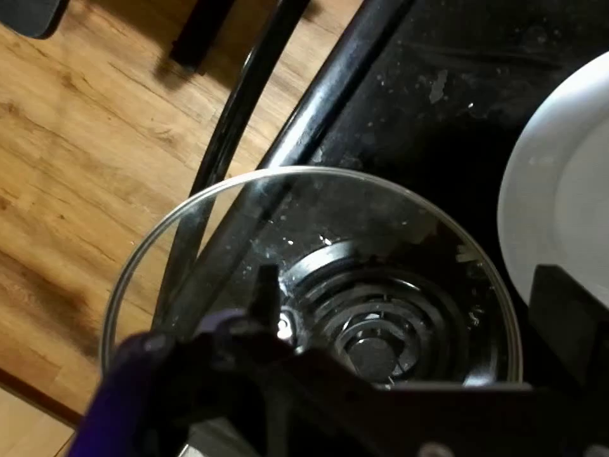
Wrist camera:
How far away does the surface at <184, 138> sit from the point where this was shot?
125.4 centimetres.
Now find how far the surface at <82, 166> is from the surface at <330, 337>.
115.0 centimetres.
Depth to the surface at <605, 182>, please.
31.2 centimetres.
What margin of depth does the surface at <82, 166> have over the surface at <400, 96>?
96.2 centimetres.
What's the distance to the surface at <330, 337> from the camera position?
34.4 centimetres.
